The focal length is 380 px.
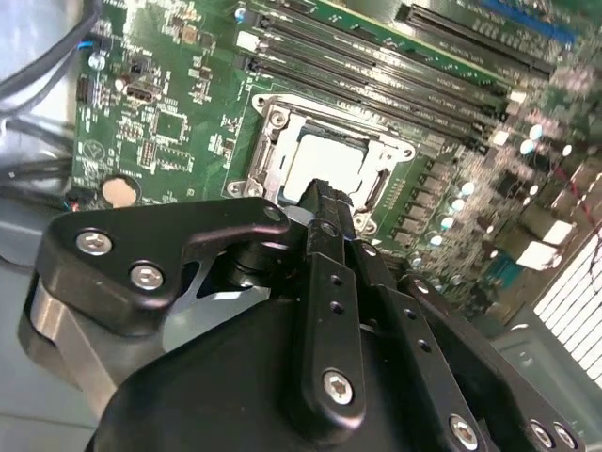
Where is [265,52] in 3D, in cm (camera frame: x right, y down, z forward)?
(-1.7, -8.9, 19.4)

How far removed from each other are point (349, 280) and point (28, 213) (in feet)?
0.799

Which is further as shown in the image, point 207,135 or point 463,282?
point 463,282

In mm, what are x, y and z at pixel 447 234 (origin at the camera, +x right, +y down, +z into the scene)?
(103, 7, 259)

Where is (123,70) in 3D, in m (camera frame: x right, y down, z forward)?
(-0.094, -0.082, 0.197)

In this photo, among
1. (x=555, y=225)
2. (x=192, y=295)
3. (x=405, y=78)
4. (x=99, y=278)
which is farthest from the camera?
(x=555, y=225)

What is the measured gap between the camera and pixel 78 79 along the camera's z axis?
19.6cm

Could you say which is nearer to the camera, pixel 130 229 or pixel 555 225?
pixel 130 229

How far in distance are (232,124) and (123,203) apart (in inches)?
3.35

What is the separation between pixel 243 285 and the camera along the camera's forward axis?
0.109 meters

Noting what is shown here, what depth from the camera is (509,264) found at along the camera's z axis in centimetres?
26.5

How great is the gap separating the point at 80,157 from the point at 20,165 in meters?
0.044

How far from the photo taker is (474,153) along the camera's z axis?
23.1 cm

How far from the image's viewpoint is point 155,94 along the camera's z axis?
201 mm

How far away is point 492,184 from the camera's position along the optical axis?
0.242 metres

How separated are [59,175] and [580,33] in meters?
0.307

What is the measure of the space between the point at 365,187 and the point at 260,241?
140 millimetres

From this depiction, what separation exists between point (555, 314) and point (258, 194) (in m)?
0.201

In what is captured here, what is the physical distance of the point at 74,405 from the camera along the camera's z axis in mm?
156

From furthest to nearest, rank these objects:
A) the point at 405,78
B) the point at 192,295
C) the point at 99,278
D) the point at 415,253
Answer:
the point at 415,253 > the point at 405,78 > the point at 192,295 > the point at 99,278

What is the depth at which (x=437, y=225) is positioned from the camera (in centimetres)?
25.4

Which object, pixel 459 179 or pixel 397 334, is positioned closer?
pixel 397 334

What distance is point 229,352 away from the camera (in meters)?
0.067
